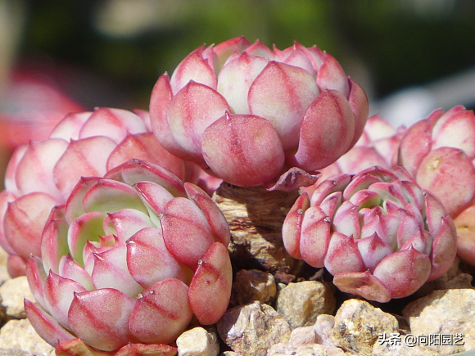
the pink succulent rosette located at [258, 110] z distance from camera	11.8 centimetres
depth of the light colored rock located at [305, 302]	12.8 centimetres
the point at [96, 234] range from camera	12.5 centimetres
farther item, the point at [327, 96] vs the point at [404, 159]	The point at [404, 159]
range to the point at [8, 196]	14.5 centimetres
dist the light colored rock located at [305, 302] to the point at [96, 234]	3.6 centimetres
